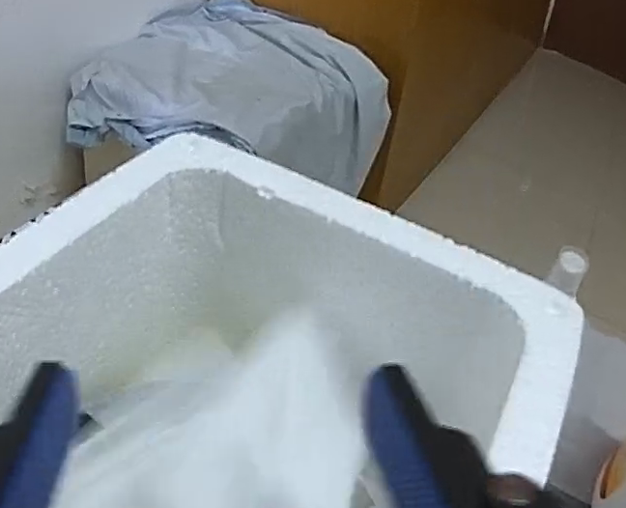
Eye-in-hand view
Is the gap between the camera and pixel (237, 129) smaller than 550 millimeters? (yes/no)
No.

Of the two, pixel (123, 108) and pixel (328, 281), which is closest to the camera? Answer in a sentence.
Depth-wise, of pixel (123, 108) and pixel (328, 281), the nearer is pixel (328, 281).

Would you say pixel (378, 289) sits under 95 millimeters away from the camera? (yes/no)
No.

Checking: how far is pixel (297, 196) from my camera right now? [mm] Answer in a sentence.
The distance from the camera to pixel (297, 196) is 222 millimeters.

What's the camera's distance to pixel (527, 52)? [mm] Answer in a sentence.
Seen from the camera, pixel (527, 52) lies at a depth of 3005 millimeters.

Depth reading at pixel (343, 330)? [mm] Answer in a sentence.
The picture puts pixel (343, 330) at a depth of 234 millimeters.

